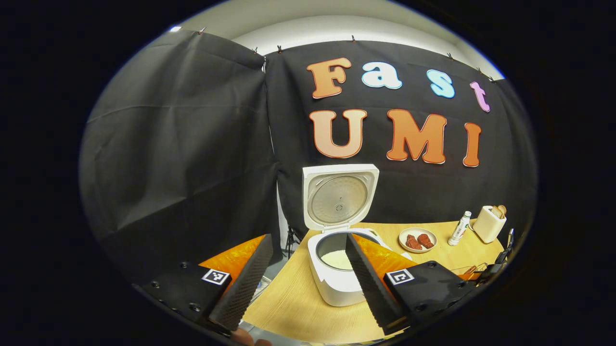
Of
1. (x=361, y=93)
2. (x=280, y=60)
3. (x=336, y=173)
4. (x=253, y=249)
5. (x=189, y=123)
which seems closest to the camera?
(x=253, y=249)

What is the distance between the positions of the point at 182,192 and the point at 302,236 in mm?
984

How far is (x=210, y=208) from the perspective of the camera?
1.856 ft

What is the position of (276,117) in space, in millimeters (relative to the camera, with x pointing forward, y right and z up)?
(934, -210, 425)

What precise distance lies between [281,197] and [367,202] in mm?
731

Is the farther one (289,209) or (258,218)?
(289,209)

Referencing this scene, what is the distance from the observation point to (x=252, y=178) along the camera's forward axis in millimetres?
830

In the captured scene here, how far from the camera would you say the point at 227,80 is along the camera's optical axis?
0.589 meters

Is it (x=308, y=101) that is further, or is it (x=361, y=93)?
(x=308, y=101)

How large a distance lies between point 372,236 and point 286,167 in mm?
744

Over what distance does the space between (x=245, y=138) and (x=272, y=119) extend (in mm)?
273

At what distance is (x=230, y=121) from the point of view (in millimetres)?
659

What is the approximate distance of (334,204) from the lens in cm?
46.3

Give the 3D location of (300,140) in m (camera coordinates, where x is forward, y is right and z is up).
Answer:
(0.961, -0.057, 0.245)

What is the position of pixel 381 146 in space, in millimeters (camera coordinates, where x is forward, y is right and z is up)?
(760, 395, 170)

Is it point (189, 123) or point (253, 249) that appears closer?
point (253, 249)

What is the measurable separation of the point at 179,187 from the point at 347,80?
1027 mm

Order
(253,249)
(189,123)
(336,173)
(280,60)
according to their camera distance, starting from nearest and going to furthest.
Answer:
(253,249), (336,173), (189,123), (280,60)

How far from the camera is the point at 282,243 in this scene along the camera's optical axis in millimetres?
1268

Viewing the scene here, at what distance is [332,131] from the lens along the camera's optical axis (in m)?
0.847

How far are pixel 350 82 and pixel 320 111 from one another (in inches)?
11.07

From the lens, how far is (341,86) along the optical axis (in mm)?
745

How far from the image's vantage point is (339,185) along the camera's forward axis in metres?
0.434
